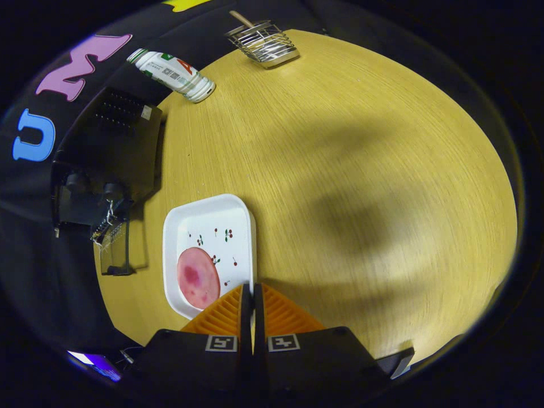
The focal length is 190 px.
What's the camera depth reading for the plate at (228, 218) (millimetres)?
186 millimeters.
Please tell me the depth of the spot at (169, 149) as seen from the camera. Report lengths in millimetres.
295 millimeters.
